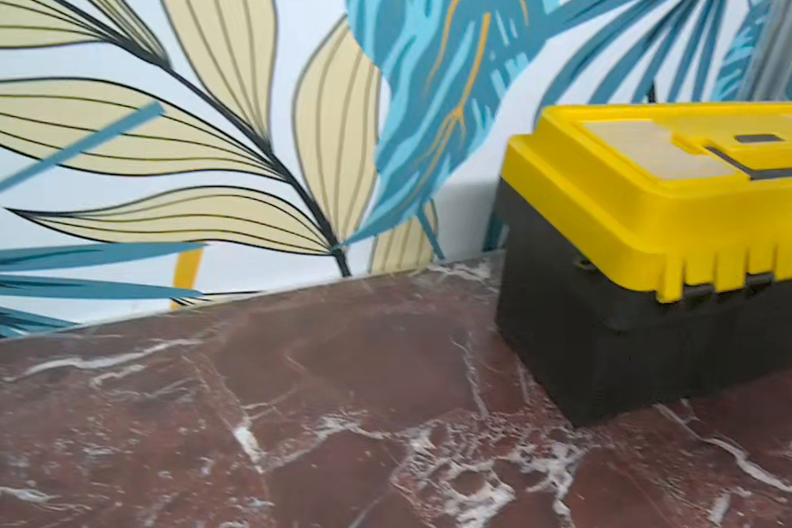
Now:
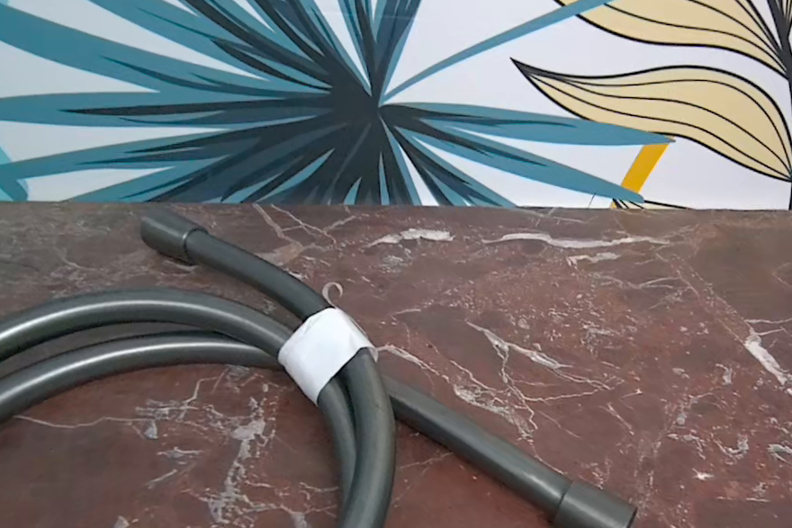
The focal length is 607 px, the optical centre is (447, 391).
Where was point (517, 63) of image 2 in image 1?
[13, 210]
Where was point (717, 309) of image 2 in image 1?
[221, 402]
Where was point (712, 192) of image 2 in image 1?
[268, 274]
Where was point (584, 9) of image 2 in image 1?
[63, 159]
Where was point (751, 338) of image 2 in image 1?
[242, 424]
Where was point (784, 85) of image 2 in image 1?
[288, 187]
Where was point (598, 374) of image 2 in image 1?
[83, 497]
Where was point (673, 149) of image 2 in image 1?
[210, 250]
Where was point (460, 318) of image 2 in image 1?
out of view
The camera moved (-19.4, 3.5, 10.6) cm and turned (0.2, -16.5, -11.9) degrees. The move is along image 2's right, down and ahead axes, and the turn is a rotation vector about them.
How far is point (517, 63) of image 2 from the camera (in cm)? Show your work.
In image 1: (13, 210)
Lens distortion: small, but non-square pixels can throw off triangulation
Depth by eye ≈ 40.3 cm
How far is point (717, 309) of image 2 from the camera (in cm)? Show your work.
In image 1: (221, 402)
Lens distortion: small
Without the rotation = (221, 402) rotated by (-0.2, 16.5, 11.9) degrees = (406, 377)
Parallax in x = 406 - 717 = -311 px
Pixels from centre = 406 - 447 = -41 px
Depth = (focal length × move right - pixels from centre × move ahead) / parallax = (607 × (-19.4) - (-41) × 10.6) / (-311) = (-11775.8 - (-434.6)) / (-311) = -11341.2 / (-311) = 36.5 cm
